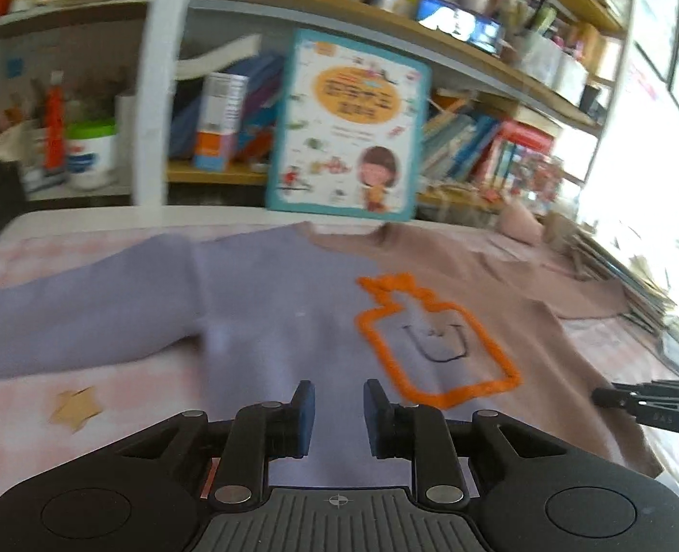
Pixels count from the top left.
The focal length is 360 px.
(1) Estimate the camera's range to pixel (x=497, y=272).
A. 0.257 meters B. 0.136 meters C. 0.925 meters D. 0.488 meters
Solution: D. 0.488 meters
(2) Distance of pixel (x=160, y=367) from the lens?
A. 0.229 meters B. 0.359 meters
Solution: A. 0.229 meters
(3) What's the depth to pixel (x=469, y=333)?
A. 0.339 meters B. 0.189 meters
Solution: A. 0.339 meters
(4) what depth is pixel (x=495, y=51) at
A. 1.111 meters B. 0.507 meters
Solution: B. 0.507 meters
